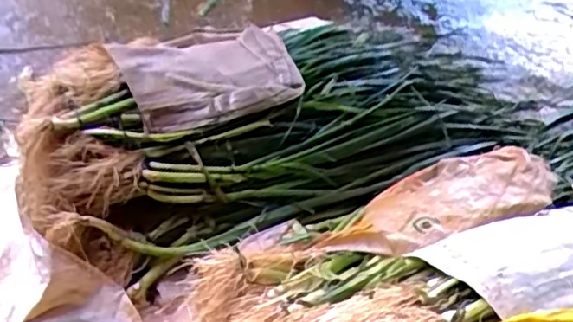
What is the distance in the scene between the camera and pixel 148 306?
81.6cm

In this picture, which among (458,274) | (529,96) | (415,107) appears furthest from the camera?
(529,96)

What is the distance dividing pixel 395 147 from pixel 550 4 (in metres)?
1.187

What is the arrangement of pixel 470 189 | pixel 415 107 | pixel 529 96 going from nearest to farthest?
pixel 470 189 < pixel 415 107 < pixel 529 96

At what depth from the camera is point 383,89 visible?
1.040 meters

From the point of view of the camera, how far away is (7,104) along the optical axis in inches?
42.97

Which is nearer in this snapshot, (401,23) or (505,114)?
(505,114)

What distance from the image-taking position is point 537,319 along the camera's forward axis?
1.915 ft

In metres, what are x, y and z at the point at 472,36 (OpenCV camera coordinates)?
(0.539, -0.360, 1.682)

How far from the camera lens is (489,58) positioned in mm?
1601

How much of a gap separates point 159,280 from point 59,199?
0.581 feet

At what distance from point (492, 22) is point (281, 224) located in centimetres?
119.2

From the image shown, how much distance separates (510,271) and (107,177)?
1.706ft

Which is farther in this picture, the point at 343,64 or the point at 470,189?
the point at 343,64

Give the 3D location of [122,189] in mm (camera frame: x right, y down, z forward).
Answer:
(-228, 39, 808)

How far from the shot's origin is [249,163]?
0.881 m

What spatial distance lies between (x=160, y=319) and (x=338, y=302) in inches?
10.67

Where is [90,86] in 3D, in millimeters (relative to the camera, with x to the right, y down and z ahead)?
(-274, -103, 813)

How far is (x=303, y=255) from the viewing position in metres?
0.758

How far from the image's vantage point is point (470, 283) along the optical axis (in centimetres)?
62.0

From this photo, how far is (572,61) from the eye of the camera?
1.582 meters

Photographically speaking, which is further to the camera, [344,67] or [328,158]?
[344,67]

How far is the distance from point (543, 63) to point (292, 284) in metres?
1.186
